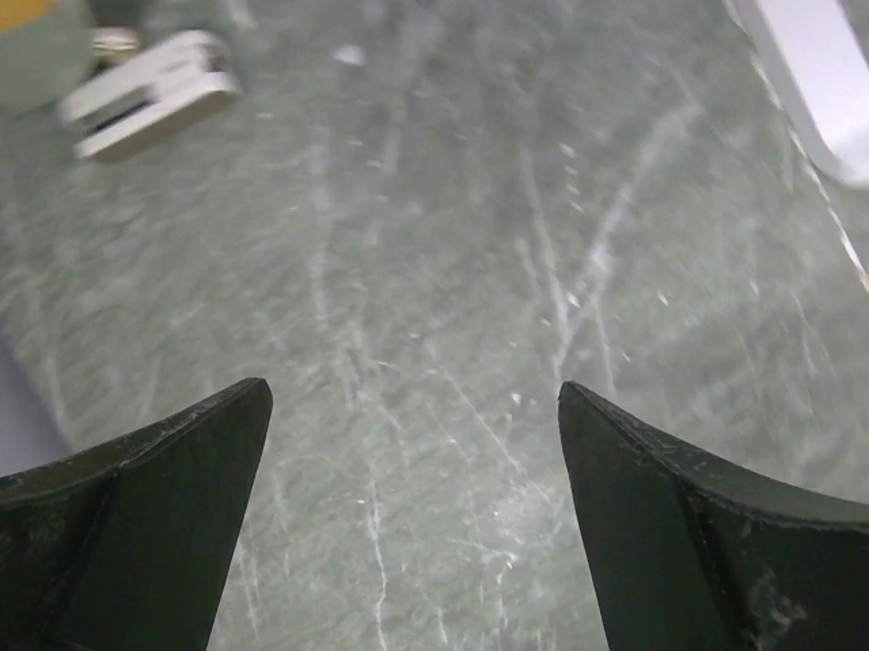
Could you tell me how long the small white clip at pixel column 173, row 84 is in the real world? Give it in centimetres.
I make the small white clip at pixel column 173, row 84 about 9.9cm.
What's the distance to the small white clip at pixel column 173, row 84 from the camera position? Give it in centimetres.
The camera is 29.9cm from the small white clip at pixel column 173, row 84.
